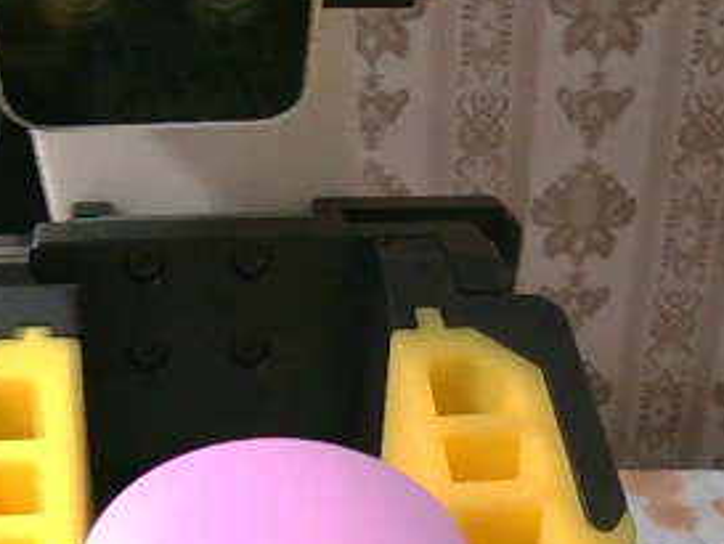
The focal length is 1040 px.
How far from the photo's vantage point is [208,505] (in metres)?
0.101

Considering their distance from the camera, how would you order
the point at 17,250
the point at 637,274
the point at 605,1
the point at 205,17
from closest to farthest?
the point at 205,17, the point at 17,250, the point at 605,1, the point at 637,274

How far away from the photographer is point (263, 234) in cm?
16.0

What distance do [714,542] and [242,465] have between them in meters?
0.587

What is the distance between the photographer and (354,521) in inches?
3.98

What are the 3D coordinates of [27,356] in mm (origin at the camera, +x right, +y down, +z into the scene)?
(-44, 11, 135)

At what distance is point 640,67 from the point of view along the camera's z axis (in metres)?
0.682

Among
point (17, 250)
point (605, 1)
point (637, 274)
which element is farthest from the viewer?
point (637, 274)

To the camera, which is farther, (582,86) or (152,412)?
(582,86)

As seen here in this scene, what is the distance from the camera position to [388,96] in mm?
688

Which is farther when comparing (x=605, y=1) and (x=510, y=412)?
(x=605, y=1)

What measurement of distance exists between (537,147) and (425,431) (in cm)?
58.5

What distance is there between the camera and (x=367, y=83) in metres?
0.685

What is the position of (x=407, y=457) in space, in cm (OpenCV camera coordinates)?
(0.6, 2.4, 13.4)

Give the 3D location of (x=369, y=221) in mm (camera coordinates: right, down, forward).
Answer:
(1, -8, 172)

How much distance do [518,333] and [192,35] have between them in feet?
0.193

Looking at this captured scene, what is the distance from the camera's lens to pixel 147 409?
6.45 inches

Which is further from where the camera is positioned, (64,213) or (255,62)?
(64,213)

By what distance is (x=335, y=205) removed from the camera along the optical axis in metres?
0.172

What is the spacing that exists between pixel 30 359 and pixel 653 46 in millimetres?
606

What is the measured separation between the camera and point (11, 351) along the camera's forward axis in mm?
135

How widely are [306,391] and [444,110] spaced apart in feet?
1.774

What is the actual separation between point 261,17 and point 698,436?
715 mm
